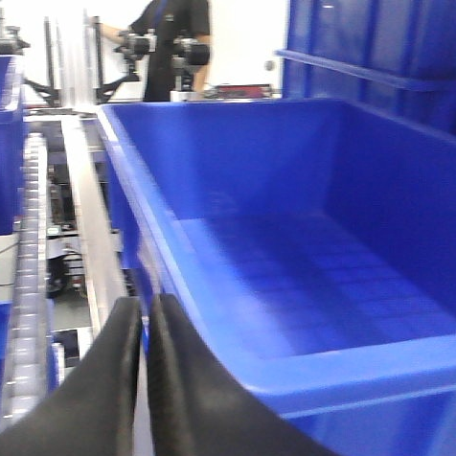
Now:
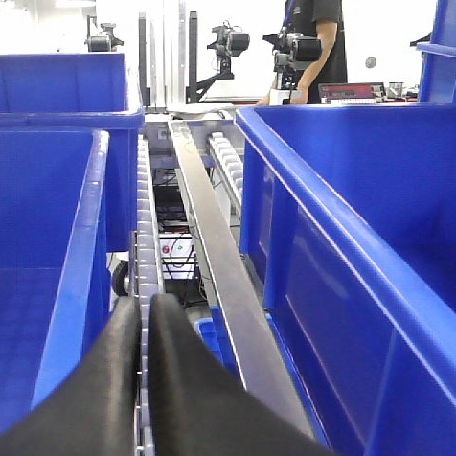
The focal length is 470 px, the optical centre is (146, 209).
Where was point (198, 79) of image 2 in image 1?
[106, 82]
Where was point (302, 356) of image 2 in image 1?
hidden
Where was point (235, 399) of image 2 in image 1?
on the gripper
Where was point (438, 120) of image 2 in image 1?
[261, 113]
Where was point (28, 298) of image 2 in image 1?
out of view
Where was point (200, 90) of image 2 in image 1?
[109, 92]
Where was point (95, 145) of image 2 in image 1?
out of view
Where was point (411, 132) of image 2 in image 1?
[241, 124]
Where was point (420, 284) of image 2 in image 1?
[170, 220]
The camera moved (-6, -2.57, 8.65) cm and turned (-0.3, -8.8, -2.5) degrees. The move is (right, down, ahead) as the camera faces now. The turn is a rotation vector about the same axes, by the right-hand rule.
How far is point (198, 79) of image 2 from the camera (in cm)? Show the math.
In image 1: (106, 82)
Lens distortion: small
Corrected for the turn = (106, 82) rotated by (0.3, 8.8, 2.5) degrees = (184, 79)
Shift in x = 184 − 198 = -14 px
Pixels from centre = 184 − 146 = 38 px
Depth = (focal length × move right − pixels from centre × move ahead) ÷ shift = (470 × (-6) − 38 × 8.65) ÷ (-14) = (-2820 − 328.7) ÷ (-14) = -3148.7 ÷ (-14) = 224.9 cm
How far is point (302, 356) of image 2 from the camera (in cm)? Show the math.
In image 1: hidden, so can't triangulate
Depth by eye ≈ 37.8 cm
